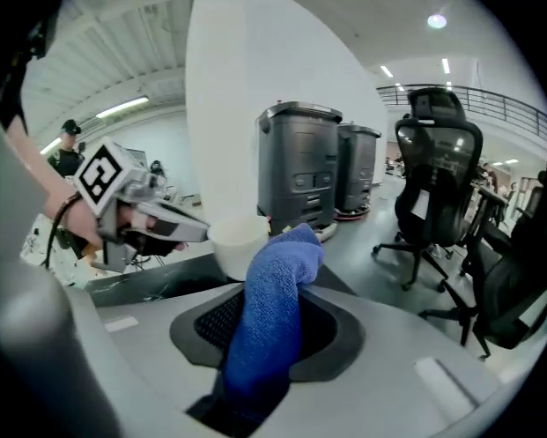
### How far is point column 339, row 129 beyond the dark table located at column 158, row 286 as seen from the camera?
931 mm.

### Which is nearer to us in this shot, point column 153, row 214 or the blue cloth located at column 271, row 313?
The blue cloth located at column 271, row 313.

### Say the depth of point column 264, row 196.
1011 mm.

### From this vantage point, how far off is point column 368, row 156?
1168 mm.

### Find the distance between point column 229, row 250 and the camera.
144 mm.

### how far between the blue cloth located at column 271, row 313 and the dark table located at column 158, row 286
208 mm.

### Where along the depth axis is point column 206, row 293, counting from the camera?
79 mm.

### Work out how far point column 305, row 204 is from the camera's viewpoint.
926 mm.

